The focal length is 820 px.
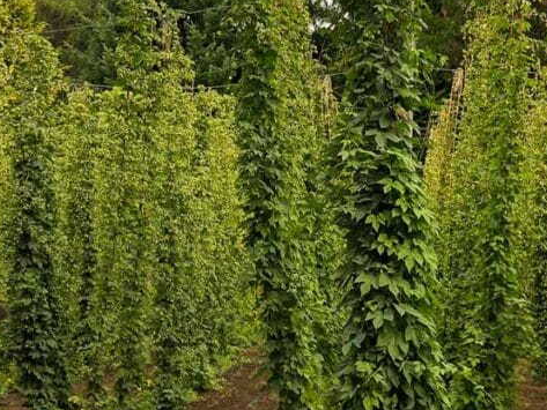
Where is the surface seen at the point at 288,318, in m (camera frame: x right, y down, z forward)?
(0.14, 0.99, 7.31)

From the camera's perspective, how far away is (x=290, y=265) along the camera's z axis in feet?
24.1

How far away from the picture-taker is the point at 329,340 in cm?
843

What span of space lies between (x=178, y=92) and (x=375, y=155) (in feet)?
22.1

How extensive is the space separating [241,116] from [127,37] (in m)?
2.78

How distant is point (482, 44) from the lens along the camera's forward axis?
32.8ft

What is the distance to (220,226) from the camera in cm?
1352

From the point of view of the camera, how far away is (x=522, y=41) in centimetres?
738

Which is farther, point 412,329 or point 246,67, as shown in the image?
point 246,67

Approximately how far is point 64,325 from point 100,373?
3.34 feet

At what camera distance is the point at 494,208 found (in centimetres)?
718

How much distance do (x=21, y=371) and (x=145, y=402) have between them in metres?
1.37

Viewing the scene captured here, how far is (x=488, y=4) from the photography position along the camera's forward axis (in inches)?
345

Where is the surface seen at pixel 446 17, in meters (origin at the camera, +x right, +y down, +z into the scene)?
(5.31, -5.76, 24.63)

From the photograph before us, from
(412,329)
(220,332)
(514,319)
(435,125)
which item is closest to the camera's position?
(412,329)

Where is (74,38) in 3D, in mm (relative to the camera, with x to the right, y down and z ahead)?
(-7905, -6749, 34590)

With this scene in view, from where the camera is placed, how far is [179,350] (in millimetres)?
10247

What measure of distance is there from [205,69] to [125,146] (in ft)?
61.2

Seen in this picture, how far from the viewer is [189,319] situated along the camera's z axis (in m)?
10.5

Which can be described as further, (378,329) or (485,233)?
(485,233)

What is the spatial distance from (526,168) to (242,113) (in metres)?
3.83

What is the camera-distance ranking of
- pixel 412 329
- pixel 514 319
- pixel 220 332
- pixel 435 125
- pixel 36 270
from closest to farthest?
1. pixel 412 329
2. pixel 514 319
3. pixel 36 270
4. pixel 220 332
5. pixel 435 125
